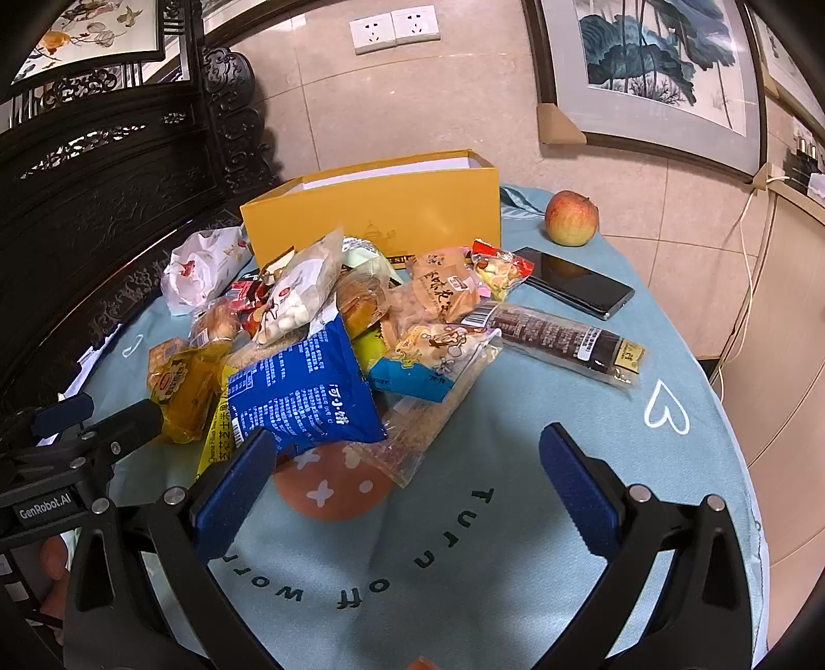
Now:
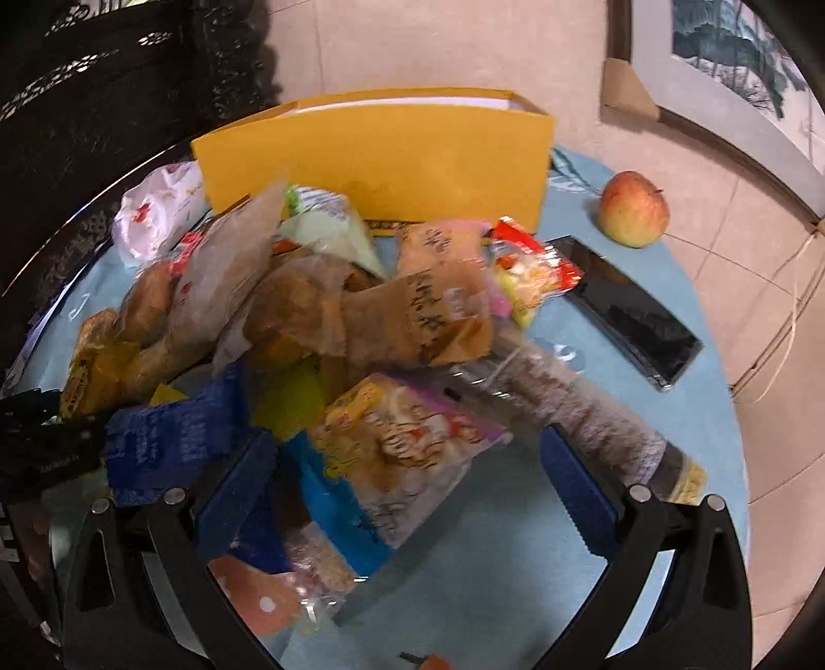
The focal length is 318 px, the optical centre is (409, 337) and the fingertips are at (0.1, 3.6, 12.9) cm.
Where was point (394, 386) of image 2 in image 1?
[431, 324]
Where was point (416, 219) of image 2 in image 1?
[417, 253]
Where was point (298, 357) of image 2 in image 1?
[366, 327]
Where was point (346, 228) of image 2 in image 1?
[379, 256]
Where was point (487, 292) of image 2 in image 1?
[472, 278]
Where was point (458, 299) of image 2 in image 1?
[456, 281]
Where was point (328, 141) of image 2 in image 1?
[350, 205]
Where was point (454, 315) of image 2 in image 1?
[456, 288]
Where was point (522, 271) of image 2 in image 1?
[493, 268]
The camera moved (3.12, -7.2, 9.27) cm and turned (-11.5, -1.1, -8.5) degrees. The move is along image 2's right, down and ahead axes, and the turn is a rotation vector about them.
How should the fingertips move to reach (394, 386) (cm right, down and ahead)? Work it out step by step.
In image 1: (431, 324)
Lens distortion: small
With the camera's turn undone = (431, 324) rotated by (11.5, 1.1, 8.5) degrees = (444, 263)
Parallax in y = 263 - 386 = -123 px
Pixels from centre = 263 - 337 = -74 px
Depth = (focal length * move down - pixels from centre * move ahead) / parallax = (318 * (-7.2) - (-74) * 9.27) / (-123) = (-2289.6 - (-685.98)) / (-123) = -1603.62 / (-123) = 13.0 cm
Right of the camera = (x - centre x) * depth / focal length = (394 - 409) * 13.0 / 318 = -0.6 cm
Down from the camera = (y - centre y) * depth / focal length = (386 - 337) * 13.0 / 318 = 2.0 cm
From the fingertips = (right, down, depth) - fingertips = (-0.6, 2.0, 13.0) - (0.1, 3.6, 12.9) = (-0.7, -1.6, 0.1) cm
Would the fingertips close on that exact spot? maybe
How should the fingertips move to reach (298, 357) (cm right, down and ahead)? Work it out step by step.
In image 1: (366, 327)
Lens distortion: small
With the camera's turn undone = (366, 327) rotated by (11.5, 1.1, 8.5) degrees = (378, 256)
Parallax in y = 256 - 357 = -101 px
Pixels from centre = 256 - 337 = -81 px
Depth = (focal length * move down - pixels from centre * move ahead) / parallax = (318 * (-7.2) - (-81) * 9.27) / (-101) = (-2289.6 - (-750.87)) / (-101) = -1538.73 / (-101) = 15.2 cm
Right of the camera ~ -5.5 cm
Down from the camera ~ 1.0 cm
From the fingertips = (right, down, depth) - fingertips = (-5.5, 1.0, 15.2) - (0.1, 3.6, 12.9) = (-5.6, -2.6, 2.3) cm
Would the fingertips close on that exact spot? no
